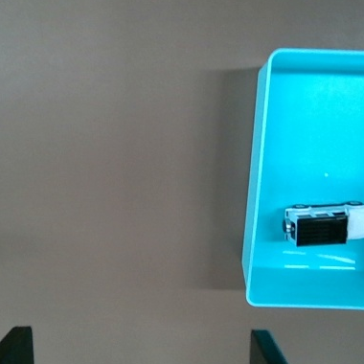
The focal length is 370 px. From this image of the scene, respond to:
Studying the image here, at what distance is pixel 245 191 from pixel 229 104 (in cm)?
13.0

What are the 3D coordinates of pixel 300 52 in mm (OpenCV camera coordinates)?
(128, -140, 412)

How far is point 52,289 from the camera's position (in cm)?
59.5

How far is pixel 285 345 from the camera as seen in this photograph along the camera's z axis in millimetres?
616

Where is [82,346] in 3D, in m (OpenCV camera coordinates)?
(-0.171, 0.284, 0.617)

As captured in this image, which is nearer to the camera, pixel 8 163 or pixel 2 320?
pixel 8 163

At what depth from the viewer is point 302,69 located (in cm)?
51.7

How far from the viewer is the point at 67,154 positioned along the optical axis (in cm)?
54.9

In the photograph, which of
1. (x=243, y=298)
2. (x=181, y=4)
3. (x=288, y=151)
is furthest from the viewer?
(x=243, y=298)

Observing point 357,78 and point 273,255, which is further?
point 273,255

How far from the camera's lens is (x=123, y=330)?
0.611 m

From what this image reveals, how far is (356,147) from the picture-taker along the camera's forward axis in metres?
0.545

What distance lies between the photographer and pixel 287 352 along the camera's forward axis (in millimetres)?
620

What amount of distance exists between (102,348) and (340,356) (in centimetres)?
40.8

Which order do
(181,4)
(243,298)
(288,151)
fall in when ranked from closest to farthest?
(181,4), (288,151), (243,298)

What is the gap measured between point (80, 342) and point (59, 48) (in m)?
0.472

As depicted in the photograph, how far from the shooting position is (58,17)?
0.510m

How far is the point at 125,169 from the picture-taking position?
55.3 centimetres

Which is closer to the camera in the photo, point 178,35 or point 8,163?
point 178,35

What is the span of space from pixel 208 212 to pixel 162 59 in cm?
23.0

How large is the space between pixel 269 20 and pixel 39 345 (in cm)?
62.7

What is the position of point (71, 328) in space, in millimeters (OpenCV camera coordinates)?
(-189, 251, 611)

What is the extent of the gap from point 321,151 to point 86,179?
1.144 feet
